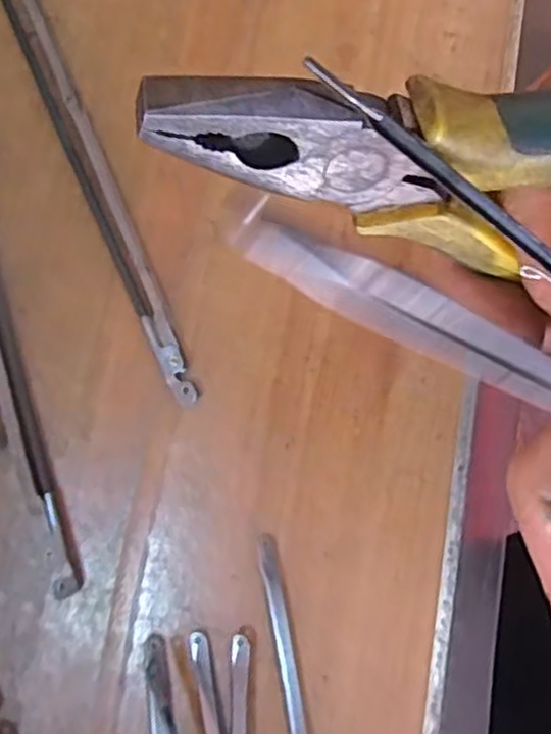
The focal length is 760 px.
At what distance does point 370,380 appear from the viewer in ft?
0.728

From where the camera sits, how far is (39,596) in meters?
0.219

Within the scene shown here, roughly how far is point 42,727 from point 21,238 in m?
0.134

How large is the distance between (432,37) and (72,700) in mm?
219

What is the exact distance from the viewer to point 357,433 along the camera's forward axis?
22.0 cm

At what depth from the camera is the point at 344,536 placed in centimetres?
22.1

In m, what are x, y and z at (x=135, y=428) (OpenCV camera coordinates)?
(-0.040, 0.016, 0.226)

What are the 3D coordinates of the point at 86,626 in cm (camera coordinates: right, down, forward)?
(-5.0, 6.7, 21.8)

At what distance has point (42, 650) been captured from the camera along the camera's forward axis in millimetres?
218

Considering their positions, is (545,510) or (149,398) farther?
(149,398)

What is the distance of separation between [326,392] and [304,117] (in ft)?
0.367

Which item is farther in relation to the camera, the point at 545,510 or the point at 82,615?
the point at 82,615

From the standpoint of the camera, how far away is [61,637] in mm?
218

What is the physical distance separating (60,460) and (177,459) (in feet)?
0.107

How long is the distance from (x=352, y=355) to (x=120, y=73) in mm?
113

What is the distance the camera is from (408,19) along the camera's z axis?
0.231 meters

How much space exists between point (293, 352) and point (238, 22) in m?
0.107

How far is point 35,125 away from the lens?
0.765 feet

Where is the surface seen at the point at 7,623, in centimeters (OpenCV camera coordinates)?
(-7.1, 6.7, 22.1)

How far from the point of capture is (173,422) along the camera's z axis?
0.226 meters
